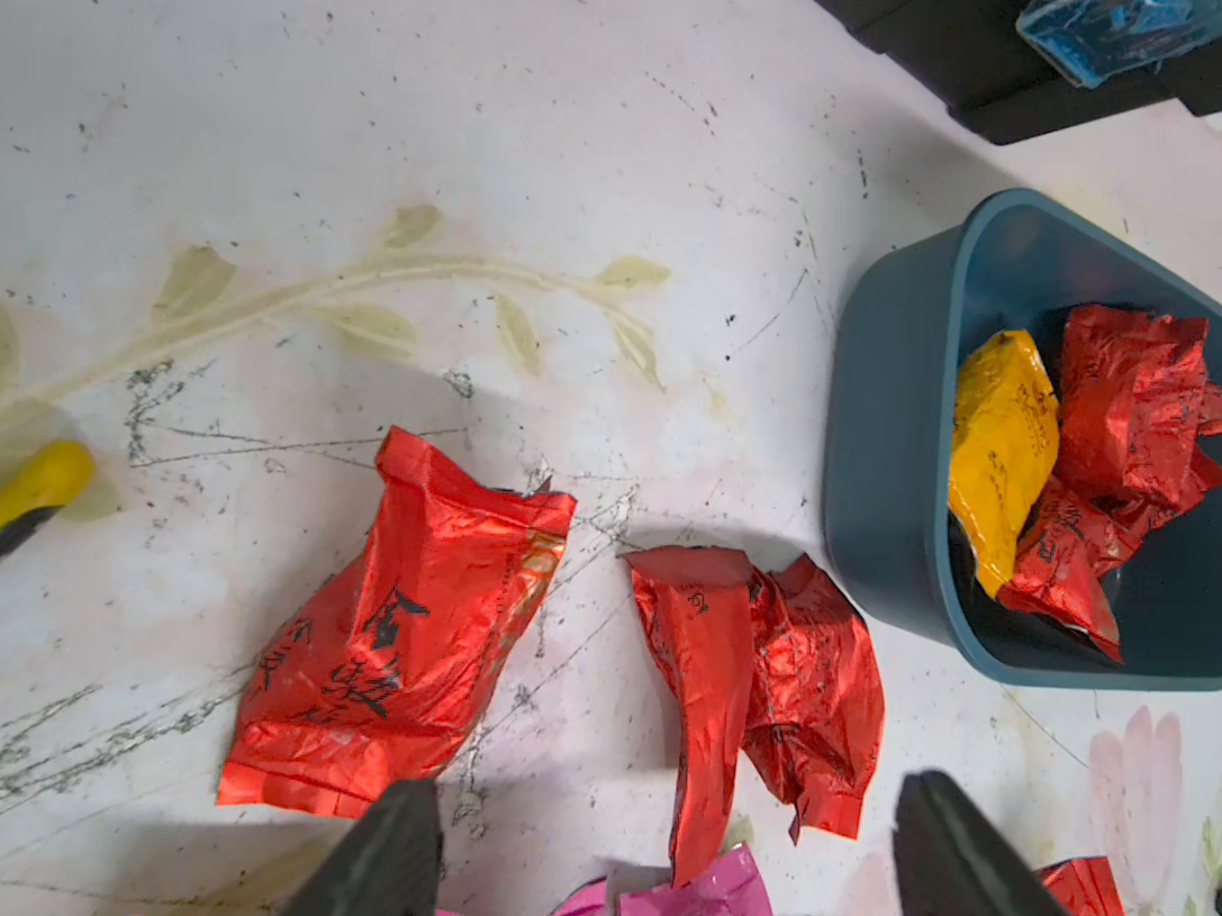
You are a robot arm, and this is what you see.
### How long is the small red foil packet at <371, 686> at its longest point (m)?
About 0.089 m

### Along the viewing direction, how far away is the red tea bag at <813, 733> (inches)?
About 9.9 in

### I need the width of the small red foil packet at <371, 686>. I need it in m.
About 0.050 m

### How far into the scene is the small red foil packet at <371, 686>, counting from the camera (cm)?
About 17.5 cm

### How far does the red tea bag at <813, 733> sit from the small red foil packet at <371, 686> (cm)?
About 14.7 cm

